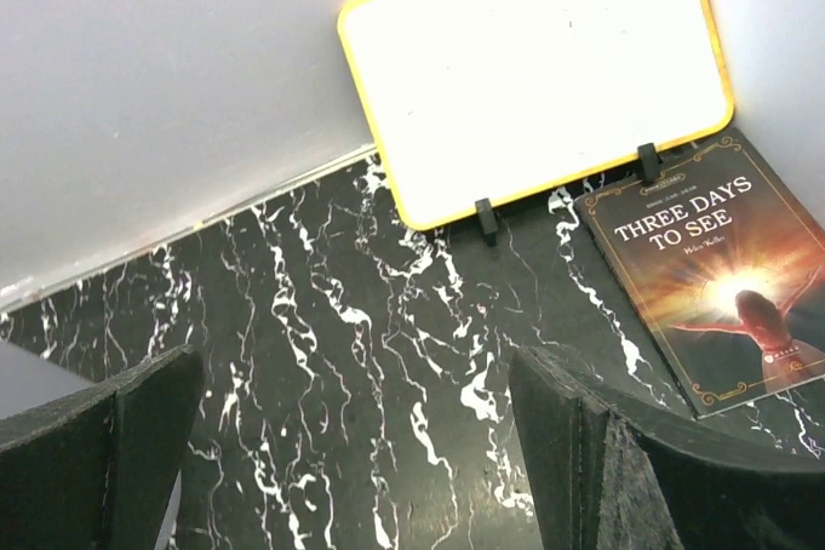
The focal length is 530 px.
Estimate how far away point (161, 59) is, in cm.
45.4
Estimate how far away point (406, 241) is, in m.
0.51
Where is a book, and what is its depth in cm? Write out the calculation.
Pixel: (766, 315)
Endpoints: (675, 160), (805, 382)
Apparent size = √((805 − 675)² + (382 − 160)²) = 257 px
Actual size ≈ 20.6 cm
Depth = focal length × actual size ÷ apparent size = 530 × 20.6 ÷ 257 = 42.5 cm
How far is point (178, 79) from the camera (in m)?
0.47
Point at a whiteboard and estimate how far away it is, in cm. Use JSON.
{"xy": [520, 90], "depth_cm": 45.8}
